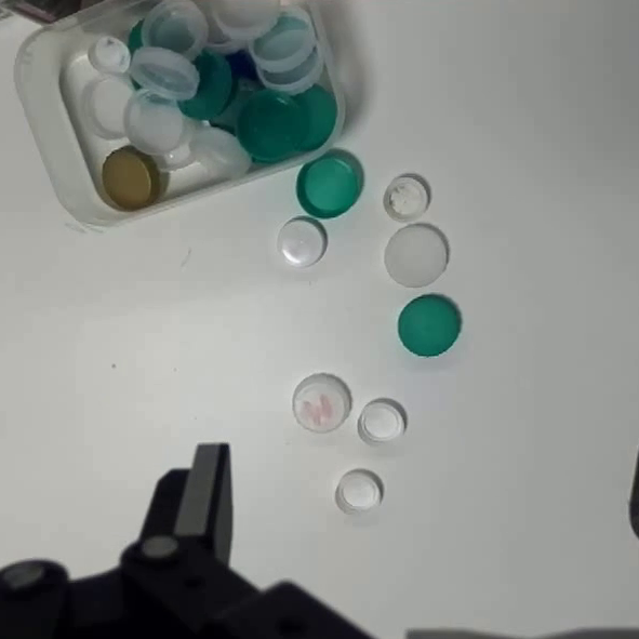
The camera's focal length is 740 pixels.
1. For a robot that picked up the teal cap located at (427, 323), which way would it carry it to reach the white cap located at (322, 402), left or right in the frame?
Left
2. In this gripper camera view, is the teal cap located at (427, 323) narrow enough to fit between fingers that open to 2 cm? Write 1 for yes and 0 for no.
0
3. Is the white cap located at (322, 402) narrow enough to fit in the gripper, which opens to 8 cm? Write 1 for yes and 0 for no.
1
